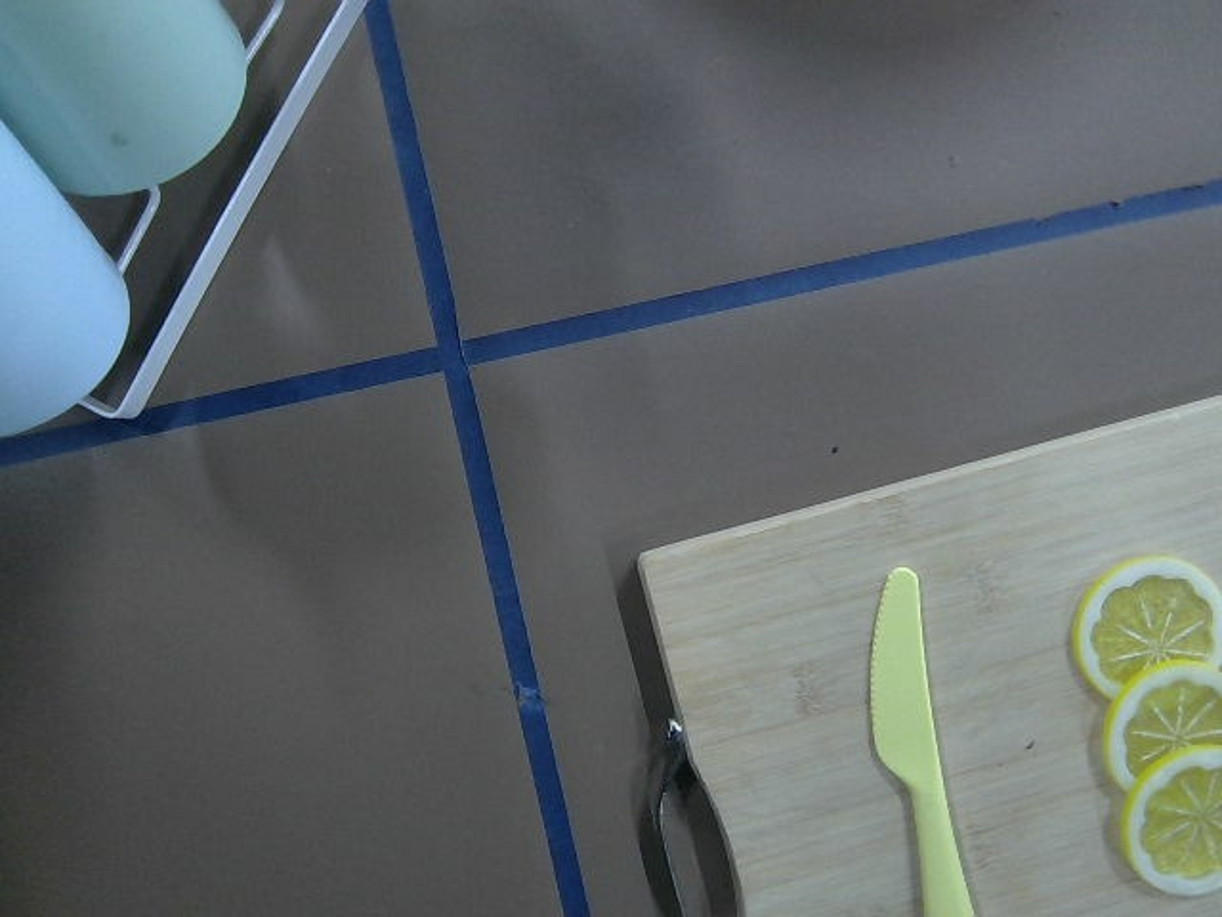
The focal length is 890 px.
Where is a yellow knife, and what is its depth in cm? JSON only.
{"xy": [902, 711], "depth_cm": 33.1}
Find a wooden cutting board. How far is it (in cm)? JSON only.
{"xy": [760, 606], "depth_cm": 33.1}
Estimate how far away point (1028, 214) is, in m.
0.348
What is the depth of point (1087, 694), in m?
0.334
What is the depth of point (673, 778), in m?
0.339
